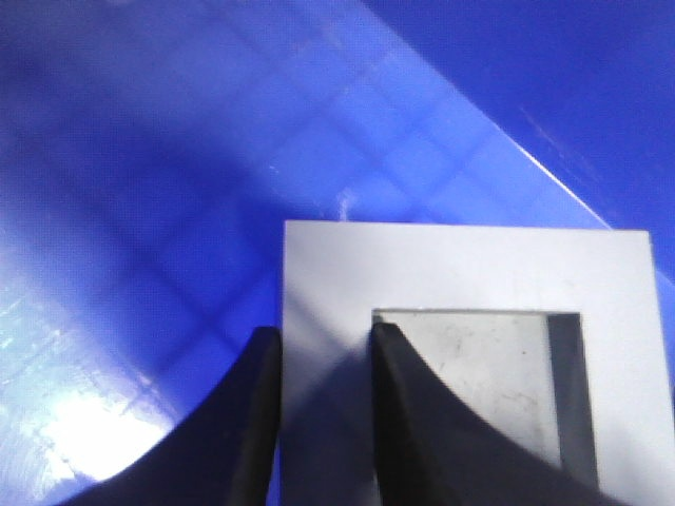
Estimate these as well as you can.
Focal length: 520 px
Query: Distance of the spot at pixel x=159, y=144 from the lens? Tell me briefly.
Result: Looking through the camera, the spot at pixel x=159, y=144 is about 0.213 m away.
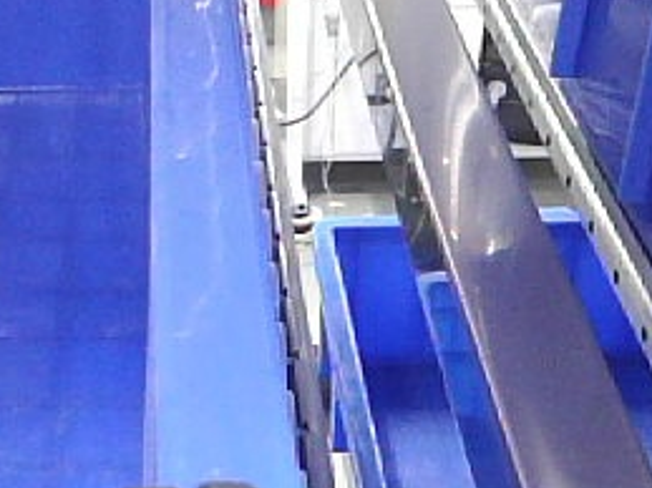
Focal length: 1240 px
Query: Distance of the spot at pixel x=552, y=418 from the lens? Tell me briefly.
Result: Looking through the camera, the spot at pixel x=552, y=418 is about 0.375 m away.
